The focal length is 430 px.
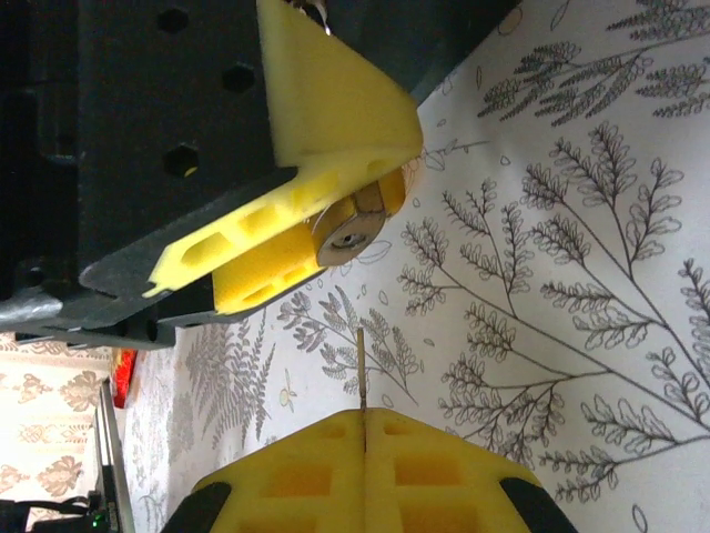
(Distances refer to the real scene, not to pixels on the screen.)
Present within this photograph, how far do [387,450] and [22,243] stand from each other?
72mm

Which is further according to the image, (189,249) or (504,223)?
(504,223)

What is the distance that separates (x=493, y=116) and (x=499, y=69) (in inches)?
0.63

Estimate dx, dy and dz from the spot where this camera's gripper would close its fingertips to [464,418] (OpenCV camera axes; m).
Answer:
(0.029, 0.007, 0.029)

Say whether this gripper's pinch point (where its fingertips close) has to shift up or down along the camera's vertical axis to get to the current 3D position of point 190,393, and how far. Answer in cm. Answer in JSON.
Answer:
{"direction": "down", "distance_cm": 6.0}

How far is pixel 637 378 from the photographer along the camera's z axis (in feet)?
0.294

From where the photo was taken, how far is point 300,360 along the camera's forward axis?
202 mm

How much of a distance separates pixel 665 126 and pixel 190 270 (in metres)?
0.106

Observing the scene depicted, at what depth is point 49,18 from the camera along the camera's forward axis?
0.081 metres

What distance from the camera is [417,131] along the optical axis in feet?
0.313

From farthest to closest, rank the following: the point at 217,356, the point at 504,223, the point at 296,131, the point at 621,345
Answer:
the point at 217,356 → the point at 504,223 → the point at 621,345 → the point at 296,131

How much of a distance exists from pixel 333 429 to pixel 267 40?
0.234ft

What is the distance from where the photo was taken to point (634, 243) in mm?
96

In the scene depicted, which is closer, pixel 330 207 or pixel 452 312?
pixel 330 207

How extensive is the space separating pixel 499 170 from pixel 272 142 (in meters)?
0.083

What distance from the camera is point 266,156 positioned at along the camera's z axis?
0.229 feet

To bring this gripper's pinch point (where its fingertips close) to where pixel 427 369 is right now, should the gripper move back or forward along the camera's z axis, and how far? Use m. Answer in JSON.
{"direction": "forward", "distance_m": 0.044}

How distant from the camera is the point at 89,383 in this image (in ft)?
2.250

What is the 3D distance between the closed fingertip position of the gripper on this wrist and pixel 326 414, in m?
0.089

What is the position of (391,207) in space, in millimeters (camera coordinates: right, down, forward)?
(8, -15, 109)

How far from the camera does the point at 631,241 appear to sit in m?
0.096

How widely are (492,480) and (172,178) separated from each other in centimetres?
6.7

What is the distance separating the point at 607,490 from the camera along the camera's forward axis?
0.090 m

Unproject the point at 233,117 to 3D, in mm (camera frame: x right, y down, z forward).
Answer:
(-21, -25, 71)

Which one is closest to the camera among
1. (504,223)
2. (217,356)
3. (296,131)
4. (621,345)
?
(296,131)

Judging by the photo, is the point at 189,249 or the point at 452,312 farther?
the point at 452,312

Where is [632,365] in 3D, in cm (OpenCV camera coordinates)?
(5.8, 2.1, 9.1)
